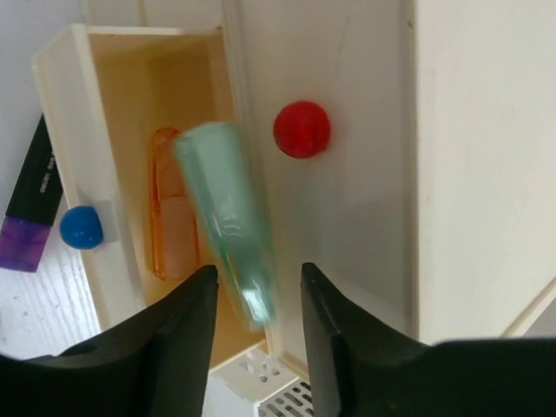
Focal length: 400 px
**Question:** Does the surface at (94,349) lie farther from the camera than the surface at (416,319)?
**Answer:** no

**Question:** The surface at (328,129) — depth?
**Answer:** approximately 12.9 centimeters

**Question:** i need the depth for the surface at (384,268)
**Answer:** approximately 12.7 centimeters

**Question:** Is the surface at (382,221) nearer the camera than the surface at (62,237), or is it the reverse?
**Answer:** the surface at (382,221)

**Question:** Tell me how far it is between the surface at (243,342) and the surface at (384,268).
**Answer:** approximately 9.8 centimeters

